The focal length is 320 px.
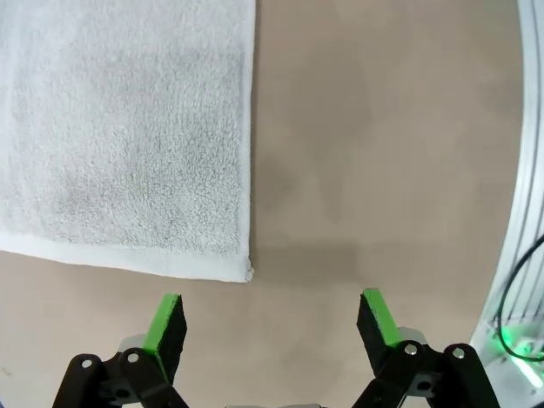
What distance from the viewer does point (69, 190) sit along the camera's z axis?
177mm

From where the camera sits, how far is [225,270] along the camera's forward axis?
7.18 inches

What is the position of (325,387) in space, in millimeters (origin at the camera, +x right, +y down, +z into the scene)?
(39, 135, 204)

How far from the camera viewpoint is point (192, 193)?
0.171 metres

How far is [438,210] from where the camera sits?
0.533 ft

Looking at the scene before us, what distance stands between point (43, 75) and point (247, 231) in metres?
0.171

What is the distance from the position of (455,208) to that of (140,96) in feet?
0.621

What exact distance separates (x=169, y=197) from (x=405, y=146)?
0.434 ft

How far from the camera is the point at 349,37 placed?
5.62 inches

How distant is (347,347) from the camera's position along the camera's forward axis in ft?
0.630

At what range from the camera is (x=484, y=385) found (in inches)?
2.70

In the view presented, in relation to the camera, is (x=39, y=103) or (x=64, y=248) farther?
(x=64, y=248)

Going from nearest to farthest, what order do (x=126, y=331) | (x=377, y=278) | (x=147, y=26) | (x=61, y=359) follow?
(x=147, y=26)
(x=377, y=278)
(x=126, y=331)
(x=61, y=359)

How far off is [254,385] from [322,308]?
87mm

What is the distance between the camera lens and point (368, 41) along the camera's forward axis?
142mm

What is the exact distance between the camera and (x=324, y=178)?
0.164 meters

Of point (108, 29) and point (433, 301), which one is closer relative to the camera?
point (108, 29)

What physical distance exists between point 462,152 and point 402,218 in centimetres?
5.2

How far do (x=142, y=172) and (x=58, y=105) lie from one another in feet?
0.251

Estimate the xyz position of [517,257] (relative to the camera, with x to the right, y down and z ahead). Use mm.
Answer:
(305, 65, 305)

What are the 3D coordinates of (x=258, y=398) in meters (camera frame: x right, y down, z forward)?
(-0.010, 0.150, 0.212)

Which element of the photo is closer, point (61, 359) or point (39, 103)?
point (39, 103)

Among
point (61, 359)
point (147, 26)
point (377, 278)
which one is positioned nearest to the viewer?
point (147, 26)
